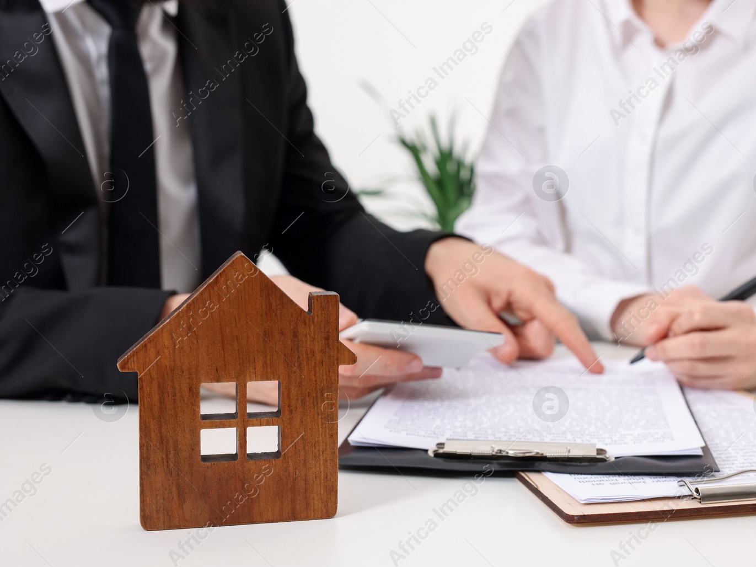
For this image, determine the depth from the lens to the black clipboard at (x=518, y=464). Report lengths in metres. 0.485 metres.
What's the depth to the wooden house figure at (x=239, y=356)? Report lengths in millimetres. 428 millimetres.
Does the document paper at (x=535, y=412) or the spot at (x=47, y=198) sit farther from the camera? The spot at (x=47, y=198).
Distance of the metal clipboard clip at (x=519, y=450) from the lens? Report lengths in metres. 0.490 metres.
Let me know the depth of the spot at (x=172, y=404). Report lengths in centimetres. 42.3 centimetres.
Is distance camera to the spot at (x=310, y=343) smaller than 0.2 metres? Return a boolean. False
